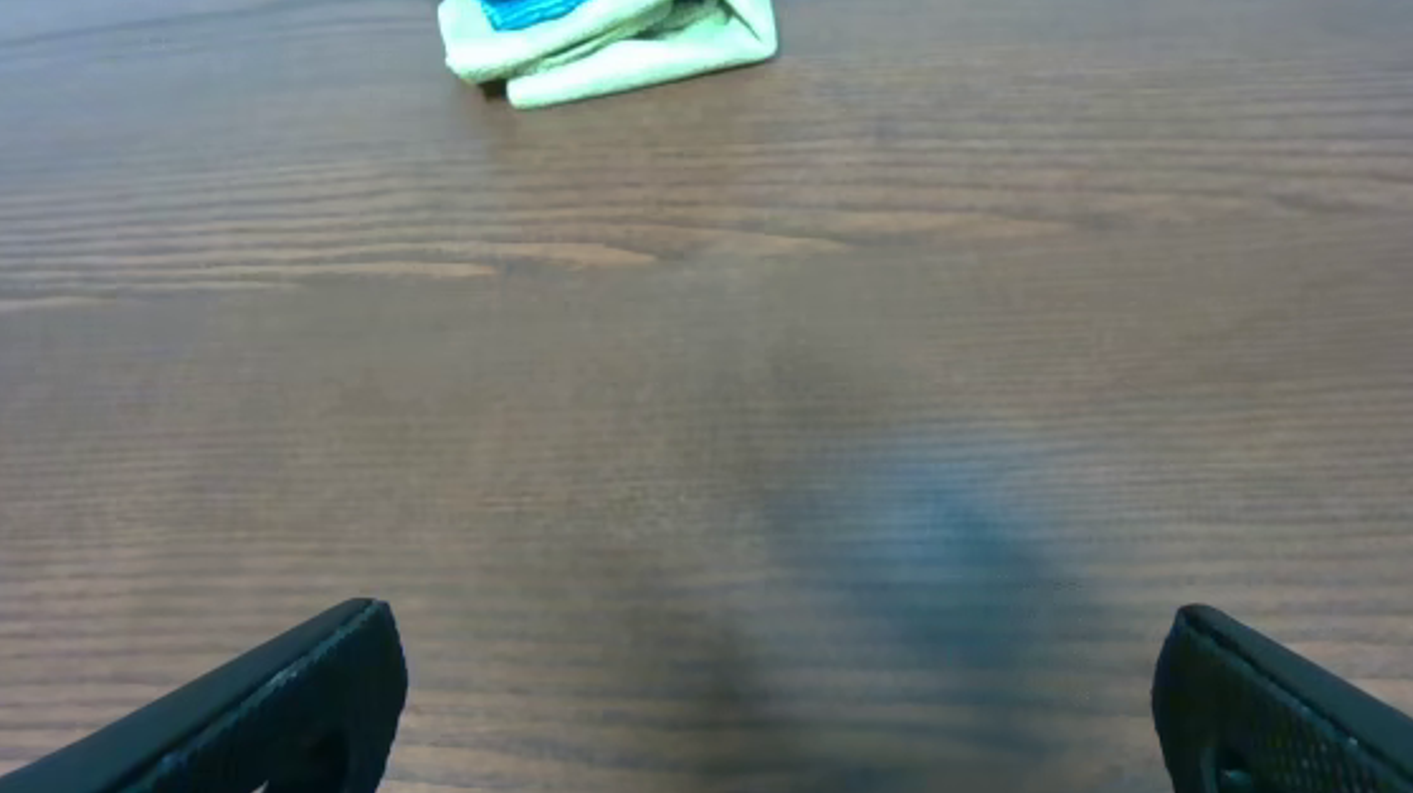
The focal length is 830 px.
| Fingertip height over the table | 5 in. |
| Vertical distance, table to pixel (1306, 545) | 0 in. |
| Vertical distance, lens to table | 8 in. |
